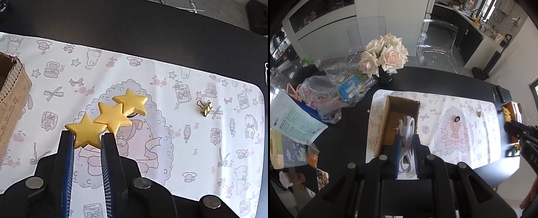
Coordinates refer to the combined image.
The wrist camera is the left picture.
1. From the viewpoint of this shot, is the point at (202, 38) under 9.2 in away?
no
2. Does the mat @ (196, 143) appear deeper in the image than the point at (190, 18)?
no
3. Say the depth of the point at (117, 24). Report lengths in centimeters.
The distance from the camera to the point at (117, 24) is 52.3 cm.
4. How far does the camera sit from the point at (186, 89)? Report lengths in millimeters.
The distance between the lens and the point at (186, 89) is 528 mm.
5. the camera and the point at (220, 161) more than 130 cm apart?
no
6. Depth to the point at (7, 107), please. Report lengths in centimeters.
In camera coordinates, the point at (7, 107) has a depth of 33.8 cm.
